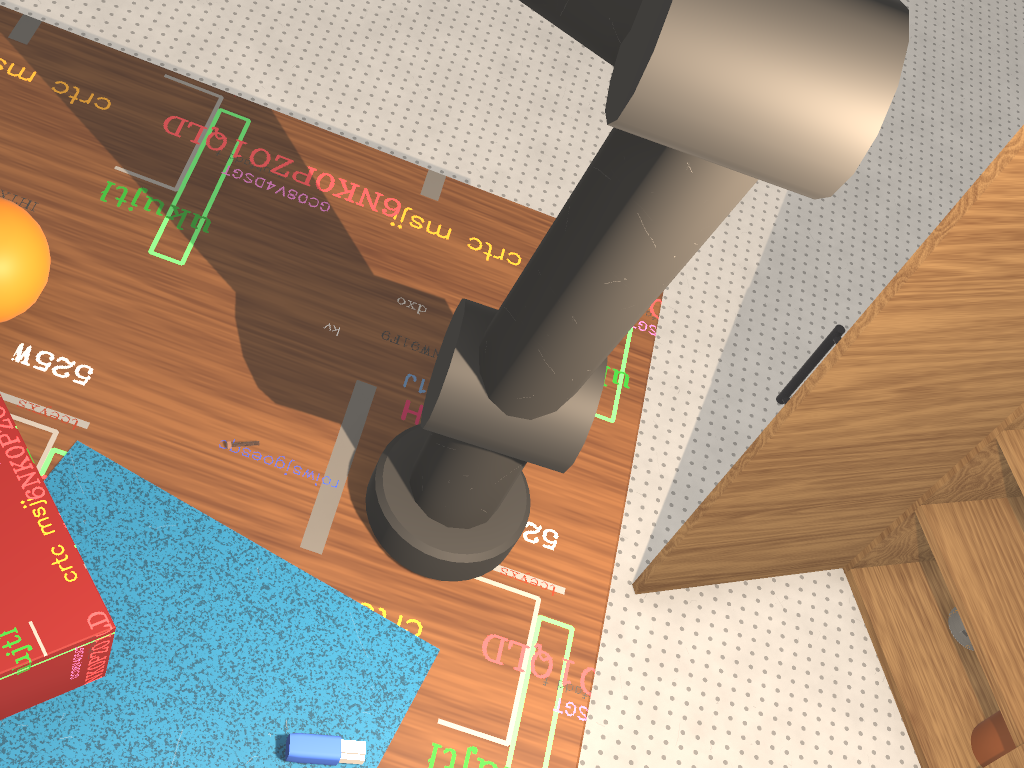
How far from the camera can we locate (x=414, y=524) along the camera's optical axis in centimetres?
91.6

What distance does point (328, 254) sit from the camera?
41.77 inches

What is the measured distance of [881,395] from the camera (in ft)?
4.918

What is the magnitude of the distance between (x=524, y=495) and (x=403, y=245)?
0.240 meters

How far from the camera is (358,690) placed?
87.9 centimetres

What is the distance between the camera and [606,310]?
26.78 inches

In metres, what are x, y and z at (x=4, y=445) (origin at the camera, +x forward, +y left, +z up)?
(0.819, 0.288, -0.035)

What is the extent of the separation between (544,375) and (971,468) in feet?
3.647

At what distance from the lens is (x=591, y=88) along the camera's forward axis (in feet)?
7.623

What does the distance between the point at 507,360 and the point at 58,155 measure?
1.462ft

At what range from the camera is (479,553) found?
3.016 ft

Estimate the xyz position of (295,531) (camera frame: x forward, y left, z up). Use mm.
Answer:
(927, 139, -95)

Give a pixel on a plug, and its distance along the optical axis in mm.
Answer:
[323,749], 837 mm

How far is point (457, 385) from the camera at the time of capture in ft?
2.636

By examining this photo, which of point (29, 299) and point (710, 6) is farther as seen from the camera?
point (29, 299)

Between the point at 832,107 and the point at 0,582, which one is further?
the point at 0,582

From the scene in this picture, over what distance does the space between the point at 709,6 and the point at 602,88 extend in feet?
6.113
